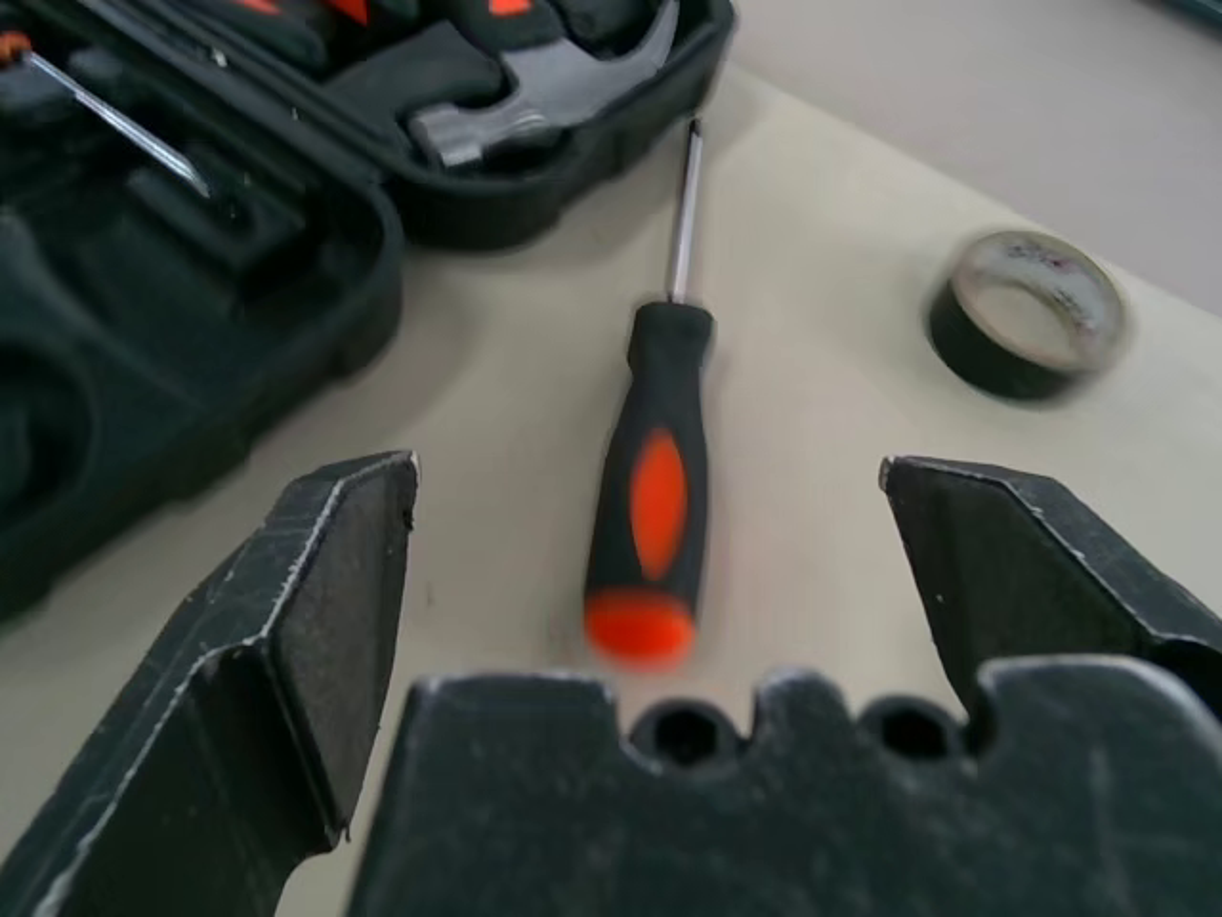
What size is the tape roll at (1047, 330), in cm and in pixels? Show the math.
Real size ≈ 4.8 cm
Opposite edges: (952, 273), (1109, 368)
Size in the image = sqrt((1109 - 952)^2 + (368 - 273)^2) = 184 px
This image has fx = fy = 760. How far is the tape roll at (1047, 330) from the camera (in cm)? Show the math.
Depth = focal length * real size / size in the image = 760 * 4.8 / 184 = 19.8 cm
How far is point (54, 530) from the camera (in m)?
0.136
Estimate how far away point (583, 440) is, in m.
0.179
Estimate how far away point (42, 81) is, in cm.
19.6
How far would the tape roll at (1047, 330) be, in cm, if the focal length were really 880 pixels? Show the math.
Depth = focal length * real size / size in the image = 880 * 4.8 / 184 = 23.0 cm
